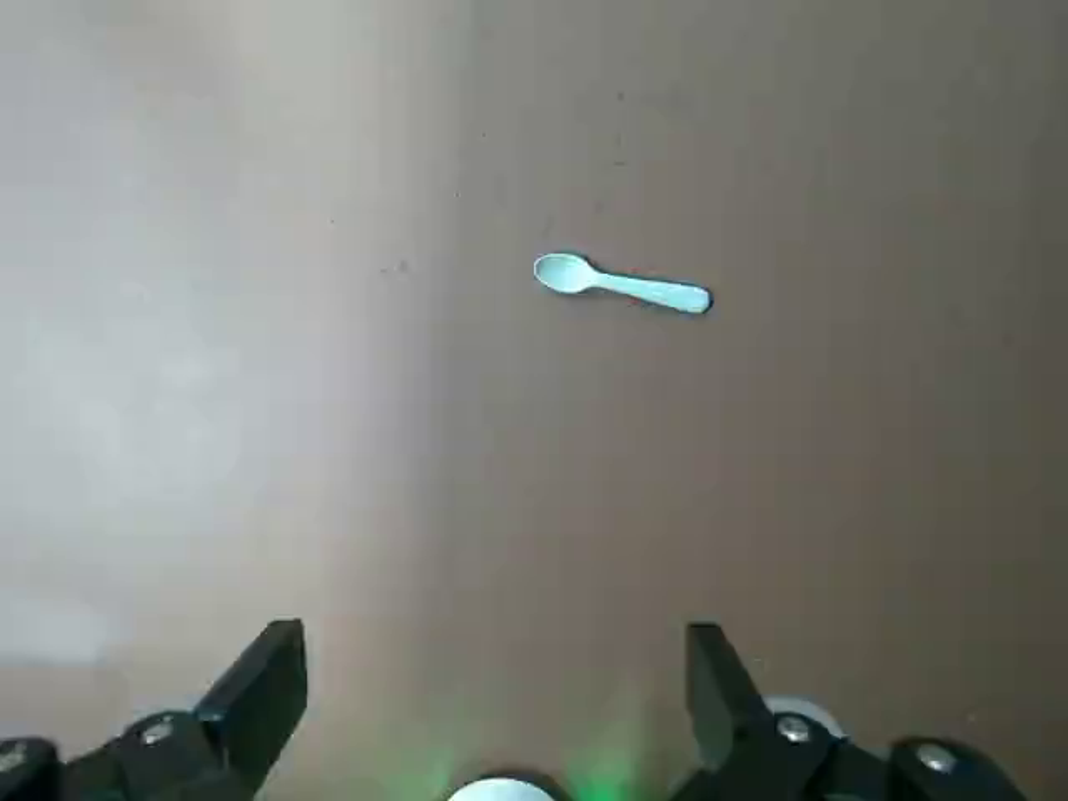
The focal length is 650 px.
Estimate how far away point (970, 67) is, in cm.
53.4
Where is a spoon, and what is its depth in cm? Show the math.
Pixel: (564, 274)
Opposite edges: (534, 268), (710, 296)
Apparent span = sqrt((710 - 534)**2 + (296 - 268)**2) = 178 px
Real span ~ 15.9 cm
Distance from the camera = focal length * real span / apparent span = 650 * 15.9 / 178 = 58.1 cm
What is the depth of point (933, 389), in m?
0.581
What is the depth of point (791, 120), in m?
0.549
